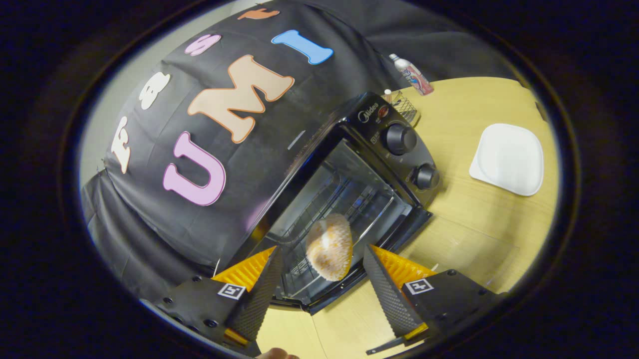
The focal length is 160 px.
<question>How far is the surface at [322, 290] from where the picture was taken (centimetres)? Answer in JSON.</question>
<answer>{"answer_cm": 20.0}</answer>
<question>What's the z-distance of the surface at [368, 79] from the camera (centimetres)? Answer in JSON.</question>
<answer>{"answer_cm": 58.5}</answer>
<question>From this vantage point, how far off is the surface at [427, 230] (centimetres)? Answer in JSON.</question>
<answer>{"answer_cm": 18.6}</answer>
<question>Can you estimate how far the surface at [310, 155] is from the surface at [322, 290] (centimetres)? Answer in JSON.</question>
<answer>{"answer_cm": 22.2}</answer>
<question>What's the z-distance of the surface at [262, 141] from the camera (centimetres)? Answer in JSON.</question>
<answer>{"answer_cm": 55.5}</answer>
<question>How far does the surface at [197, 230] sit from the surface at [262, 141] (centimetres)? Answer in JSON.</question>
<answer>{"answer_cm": 56.9}</answer>
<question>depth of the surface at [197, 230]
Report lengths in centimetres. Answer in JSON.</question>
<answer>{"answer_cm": 57.9}</answer>
